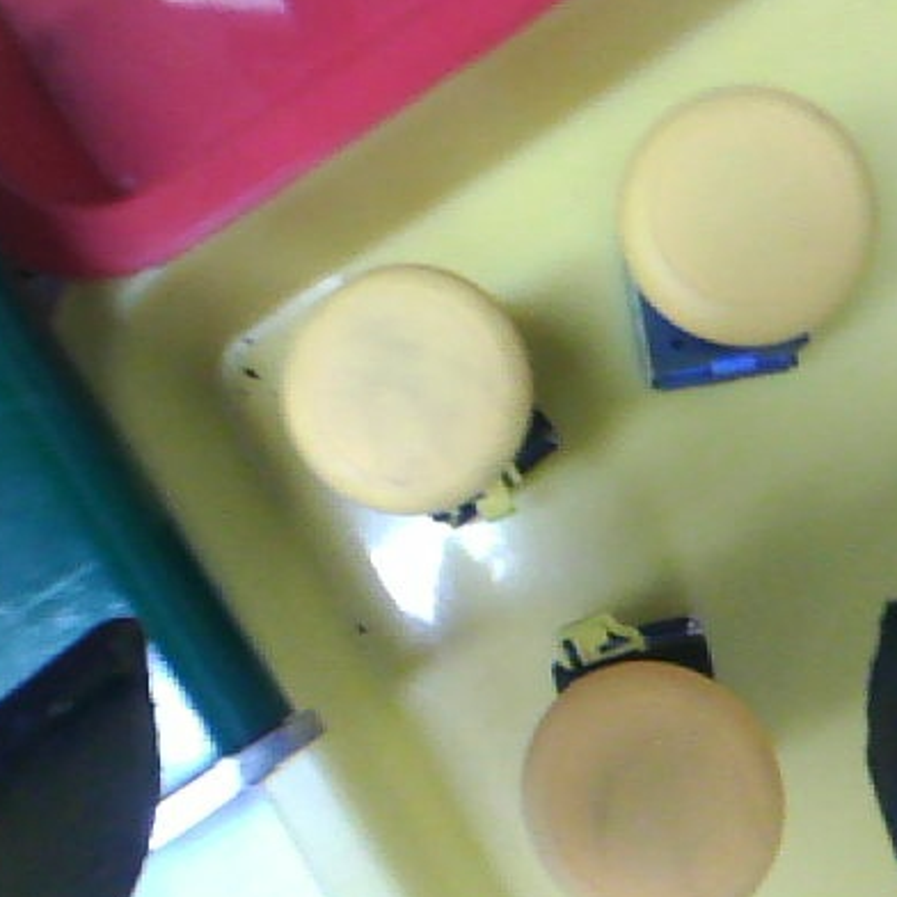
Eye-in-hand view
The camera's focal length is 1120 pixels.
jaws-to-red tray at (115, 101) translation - Left: 9 cm; up: 4 cm; forward: 17 cm.
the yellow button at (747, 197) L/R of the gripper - Right.
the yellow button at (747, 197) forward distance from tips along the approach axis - 7 cm.
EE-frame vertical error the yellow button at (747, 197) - Up: 4 cm.
